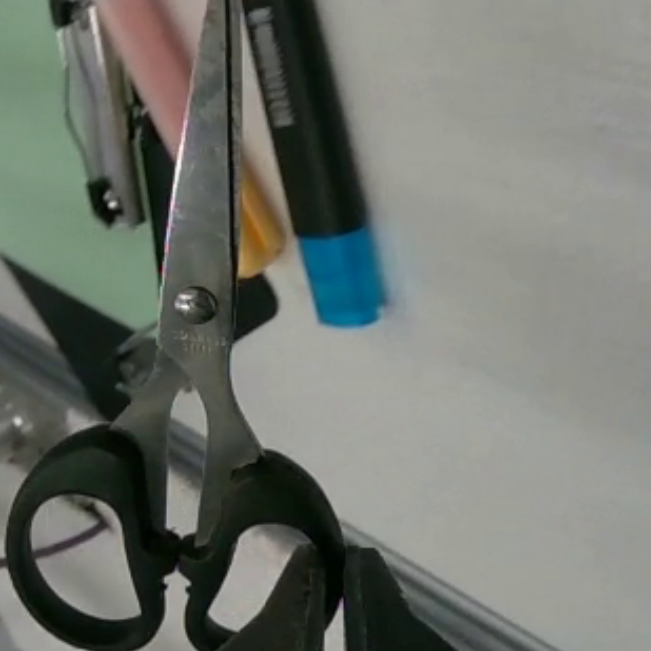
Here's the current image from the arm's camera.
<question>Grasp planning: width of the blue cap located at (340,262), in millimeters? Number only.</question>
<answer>24</answer>
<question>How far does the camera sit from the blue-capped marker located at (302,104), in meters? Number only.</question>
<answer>0.244</answer>
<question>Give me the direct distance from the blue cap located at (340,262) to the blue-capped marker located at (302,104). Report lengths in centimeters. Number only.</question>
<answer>4.9</answer>
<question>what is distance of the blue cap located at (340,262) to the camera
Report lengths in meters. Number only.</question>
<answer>0.267</answer>
